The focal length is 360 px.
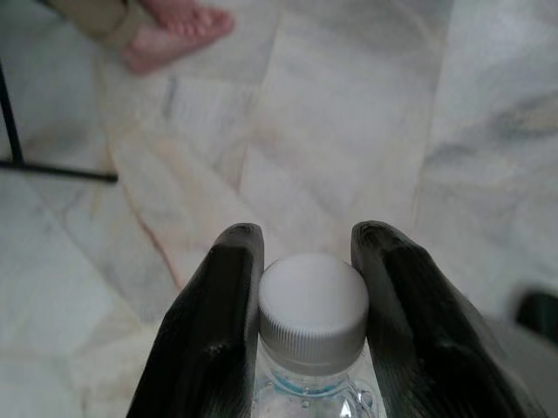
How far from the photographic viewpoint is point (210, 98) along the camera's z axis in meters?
0.741

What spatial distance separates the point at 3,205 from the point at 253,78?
2.168 feet

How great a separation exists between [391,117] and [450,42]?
182 mm

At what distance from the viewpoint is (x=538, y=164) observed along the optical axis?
0.601m

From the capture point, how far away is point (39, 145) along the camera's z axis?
0.832 metres

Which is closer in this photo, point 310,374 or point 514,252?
point 310,374

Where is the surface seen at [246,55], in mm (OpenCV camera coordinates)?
(-75, -315, 737)

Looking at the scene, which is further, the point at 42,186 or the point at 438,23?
the point at 42,186

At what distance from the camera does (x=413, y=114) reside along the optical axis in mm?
649

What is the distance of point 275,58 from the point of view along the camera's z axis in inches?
28.43

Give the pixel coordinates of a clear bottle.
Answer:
[310,326]

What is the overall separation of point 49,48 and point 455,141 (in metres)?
0.933

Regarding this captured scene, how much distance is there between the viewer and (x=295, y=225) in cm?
65.5

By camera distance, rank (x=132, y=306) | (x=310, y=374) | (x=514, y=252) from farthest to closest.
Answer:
(x=132, y=306) → (x=514, y=252) → (x=310, y=374)

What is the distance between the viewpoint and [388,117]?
2.153 feet

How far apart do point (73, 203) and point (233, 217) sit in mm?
392

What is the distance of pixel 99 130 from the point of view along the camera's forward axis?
808 millimetres

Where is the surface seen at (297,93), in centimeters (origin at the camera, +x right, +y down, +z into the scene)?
(3.0, -22.3, 69.9)
